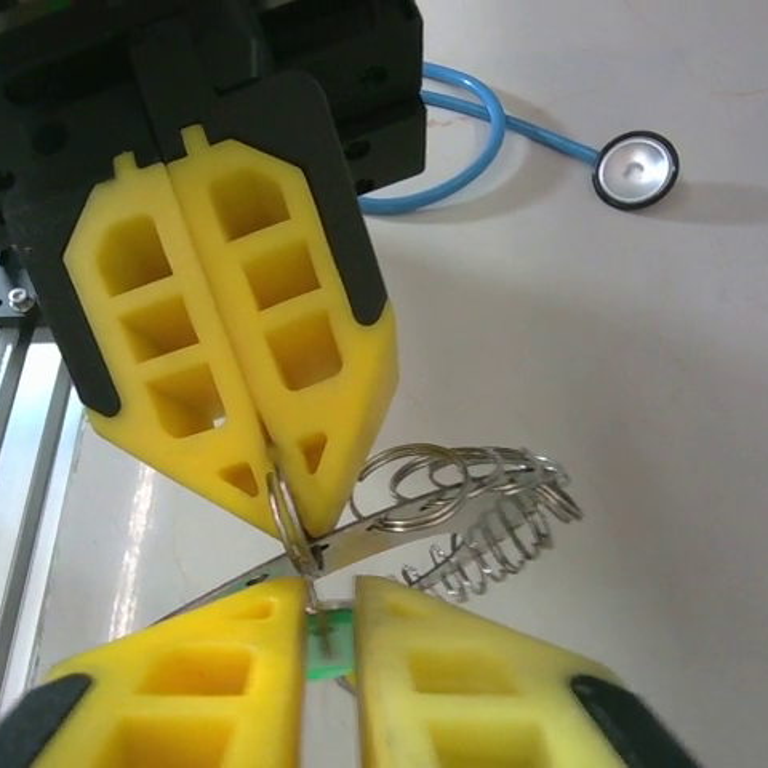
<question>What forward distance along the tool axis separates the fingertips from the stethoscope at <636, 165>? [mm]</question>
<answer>Roughly 314 mm</answer>
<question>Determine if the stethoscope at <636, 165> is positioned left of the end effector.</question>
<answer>No</answer>
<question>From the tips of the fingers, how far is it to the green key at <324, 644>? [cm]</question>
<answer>Roughly 0.6 cm</answer>
